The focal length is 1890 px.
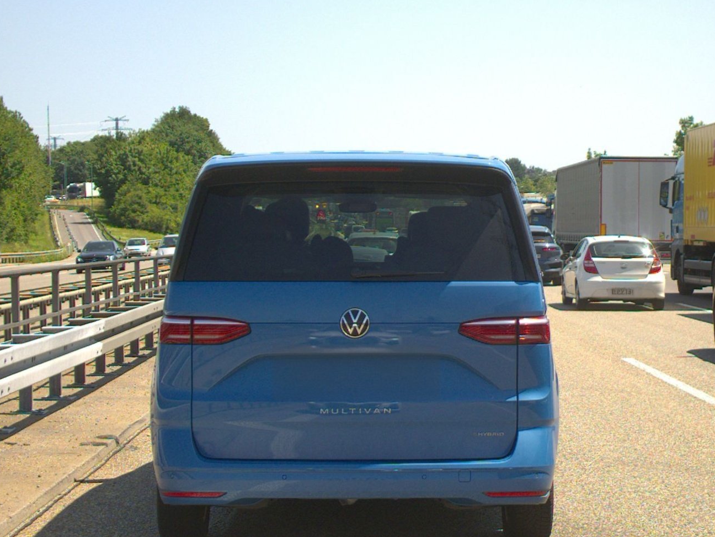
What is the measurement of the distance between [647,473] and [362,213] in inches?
164

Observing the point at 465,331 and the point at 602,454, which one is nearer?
the point at 465,331

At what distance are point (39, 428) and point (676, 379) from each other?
26.7ft

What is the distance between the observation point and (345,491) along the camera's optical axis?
8.34 m

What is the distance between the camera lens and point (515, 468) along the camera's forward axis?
8358 millimetres

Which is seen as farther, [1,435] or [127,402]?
[127,402]

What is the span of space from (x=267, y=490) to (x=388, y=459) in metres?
0.55

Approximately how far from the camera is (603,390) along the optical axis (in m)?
18.1

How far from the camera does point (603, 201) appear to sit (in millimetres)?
64899

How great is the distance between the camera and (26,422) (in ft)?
46.4

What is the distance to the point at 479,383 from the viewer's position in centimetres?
843

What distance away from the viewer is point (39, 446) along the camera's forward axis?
12.6 metres

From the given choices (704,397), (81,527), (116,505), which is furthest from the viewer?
(704,397)

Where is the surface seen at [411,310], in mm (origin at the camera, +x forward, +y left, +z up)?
(8360, -239, -186)

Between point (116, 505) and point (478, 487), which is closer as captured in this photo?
point (478, 487)

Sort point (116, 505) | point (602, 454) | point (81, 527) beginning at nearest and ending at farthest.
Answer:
point (81, 527) → point (116, 505) → point (602, 454)

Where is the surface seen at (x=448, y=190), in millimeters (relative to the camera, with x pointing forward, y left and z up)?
(8504, -411, 348)

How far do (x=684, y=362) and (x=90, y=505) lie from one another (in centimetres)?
1271

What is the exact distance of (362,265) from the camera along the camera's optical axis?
8.46 metres

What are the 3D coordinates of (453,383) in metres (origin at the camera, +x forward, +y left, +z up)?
(8.40, -0.43, -0.51)

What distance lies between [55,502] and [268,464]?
225 centimetres

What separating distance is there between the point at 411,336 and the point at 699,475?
407 cm

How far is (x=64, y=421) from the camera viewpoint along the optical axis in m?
14.2
